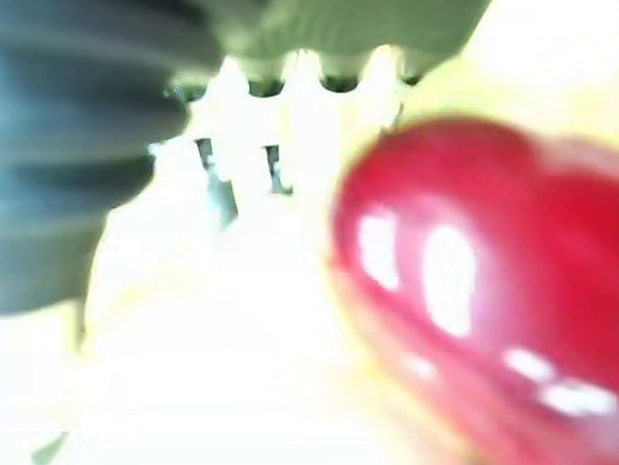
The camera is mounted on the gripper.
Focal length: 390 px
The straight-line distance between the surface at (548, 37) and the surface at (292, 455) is 0.159 m.
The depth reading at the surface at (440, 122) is 0.107 m.
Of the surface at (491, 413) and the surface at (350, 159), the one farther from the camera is the surface at (350, 159).
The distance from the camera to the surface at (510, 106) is 0.149 m.
